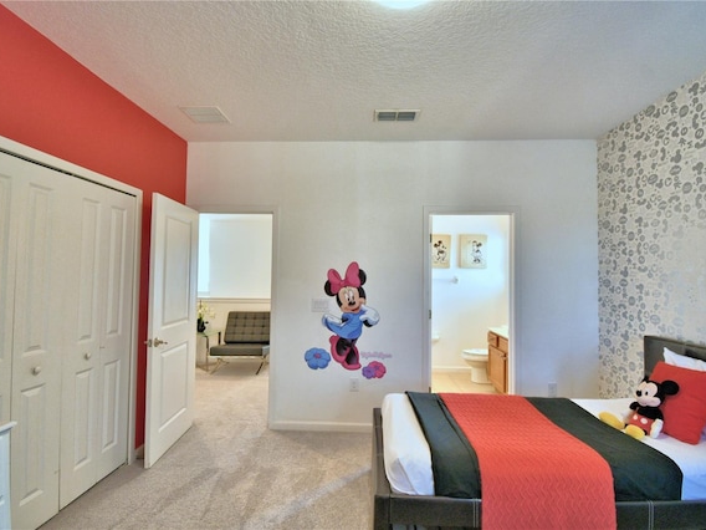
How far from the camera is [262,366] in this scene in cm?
495

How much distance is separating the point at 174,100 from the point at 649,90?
3.30 metres

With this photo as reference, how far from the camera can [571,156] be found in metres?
2.90

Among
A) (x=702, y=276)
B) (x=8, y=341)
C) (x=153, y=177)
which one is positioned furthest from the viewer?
(x=153, y=177)

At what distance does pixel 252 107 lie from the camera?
96.0 inches

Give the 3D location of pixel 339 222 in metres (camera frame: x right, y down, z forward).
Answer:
(-0.12, -0.40, 3.01)

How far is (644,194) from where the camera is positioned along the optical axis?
2.37 meters

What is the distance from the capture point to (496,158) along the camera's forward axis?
2949 mm

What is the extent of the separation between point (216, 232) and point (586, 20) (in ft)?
18.0

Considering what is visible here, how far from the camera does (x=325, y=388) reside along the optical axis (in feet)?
9.74

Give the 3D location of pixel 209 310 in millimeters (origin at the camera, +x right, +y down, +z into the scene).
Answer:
(-2414, 766, 5444)

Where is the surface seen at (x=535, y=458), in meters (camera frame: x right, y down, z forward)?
(0.81, 0.86, 1.41)

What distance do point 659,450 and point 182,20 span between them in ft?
10.2

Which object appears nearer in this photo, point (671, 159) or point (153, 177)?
point (671, 159)

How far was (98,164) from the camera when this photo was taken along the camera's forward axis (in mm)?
2140

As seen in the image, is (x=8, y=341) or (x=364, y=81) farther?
(x=364, y=81)

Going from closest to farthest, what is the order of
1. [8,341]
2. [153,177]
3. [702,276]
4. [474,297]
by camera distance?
[8,341]
[702,276]
[153,177]
[474,297]

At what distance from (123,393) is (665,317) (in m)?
3.89

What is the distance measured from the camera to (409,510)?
1384 mm

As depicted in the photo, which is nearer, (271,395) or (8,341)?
(8,341)

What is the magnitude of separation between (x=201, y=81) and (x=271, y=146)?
0.98 meters

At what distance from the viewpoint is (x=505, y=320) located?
4.53m

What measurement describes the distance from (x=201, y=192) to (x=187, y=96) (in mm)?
991
